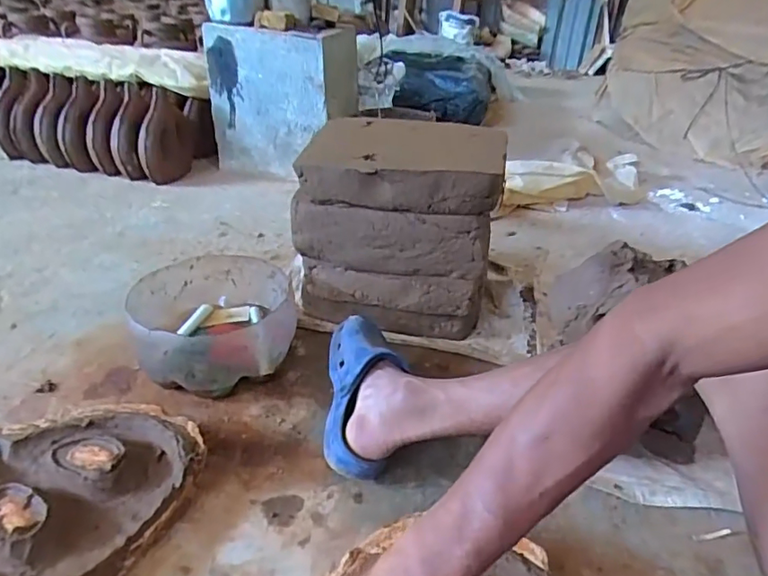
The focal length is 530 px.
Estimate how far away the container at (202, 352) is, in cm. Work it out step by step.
Opposite edges: (126, 323), (297, 323)
Actual size ≈ 26.8 cm
Size in the image = 297 − 126 = 171 px
Depth = focal length × actual size ÷ size in the image = 530 × 26.8 ÷ 171 = 83.1 cm
